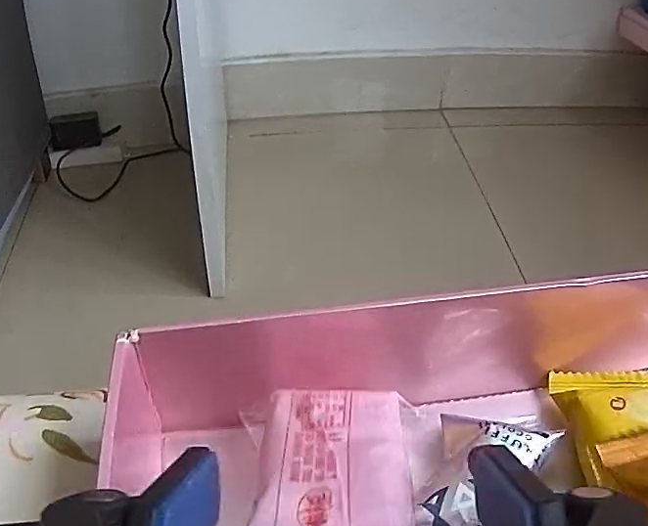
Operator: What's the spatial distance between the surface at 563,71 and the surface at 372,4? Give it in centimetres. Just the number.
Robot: 31.9
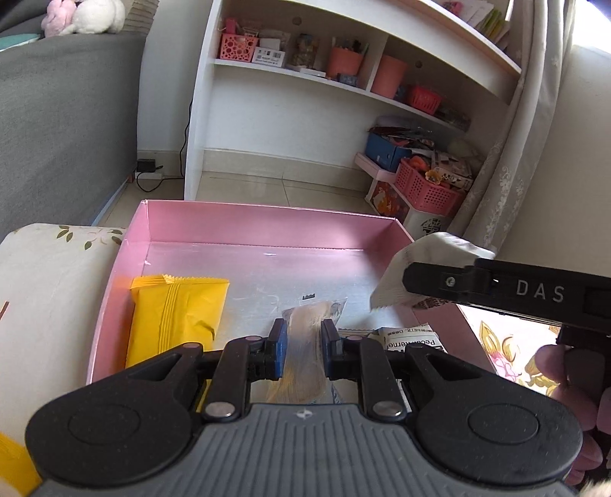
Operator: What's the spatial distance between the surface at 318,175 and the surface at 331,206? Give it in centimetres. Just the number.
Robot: 17.7
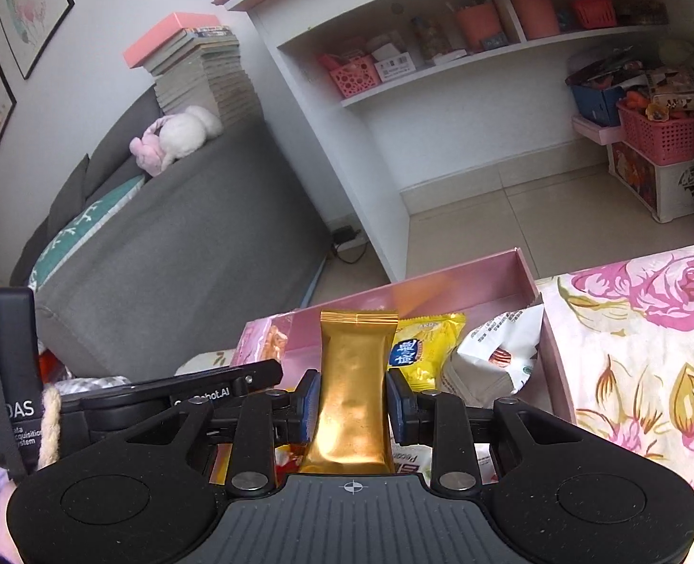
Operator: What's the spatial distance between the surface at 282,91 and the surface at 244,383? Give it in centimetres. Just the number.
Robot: 97.3
